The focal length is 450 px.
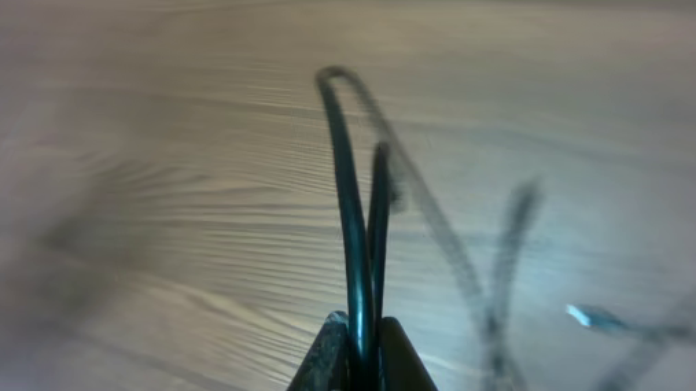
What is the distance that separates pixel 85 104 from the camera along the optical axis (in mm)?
597

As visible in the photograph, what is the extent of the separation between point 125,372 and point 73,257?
15.3 cm

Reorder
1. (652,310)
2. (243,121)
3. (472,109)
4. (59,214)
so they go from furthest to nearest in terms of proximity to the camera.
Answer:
(59,214) > (243,121) > (472,109) > (652,310)

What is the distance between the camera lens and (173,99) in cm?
55.6

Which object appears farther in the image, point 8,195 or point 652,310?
point 8,195

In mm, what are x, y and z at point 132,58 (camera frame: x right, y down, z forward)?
(-286, -183, 600)

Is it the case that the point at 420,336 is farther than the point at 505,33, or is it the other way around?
the point at 505,33

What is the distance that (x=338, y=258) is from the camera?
43.3 centimetres

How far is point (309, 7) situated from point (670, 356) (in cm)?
50.8

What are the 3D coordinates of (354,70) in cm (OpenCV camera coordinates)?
(0.9, -14.0, 49.4)

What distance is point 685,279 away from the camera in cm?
34.3

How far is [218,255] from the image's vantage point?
1.552 ft

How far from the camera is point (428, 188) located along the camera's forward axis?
1.406 feet

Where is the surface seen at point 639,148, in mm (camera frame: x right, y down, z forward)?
(263, -42, 382)

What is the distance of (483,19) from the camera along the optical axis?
466 mm

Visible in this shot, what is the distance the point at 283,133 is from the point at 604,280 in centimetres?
34.5

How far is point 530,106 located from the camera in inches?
16.66

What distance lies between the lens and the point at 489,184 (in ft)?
1.354

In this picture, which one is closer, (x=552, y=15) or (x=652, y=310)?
(x=652, y=310)

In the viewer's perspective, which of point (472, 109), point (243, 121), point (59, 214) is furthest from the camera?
point (59, 214)

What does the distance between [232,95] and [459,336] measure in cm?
36.7

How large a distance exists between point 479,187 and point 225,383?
0.301 meters

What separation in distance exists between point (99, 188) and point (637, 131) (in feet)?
1.916
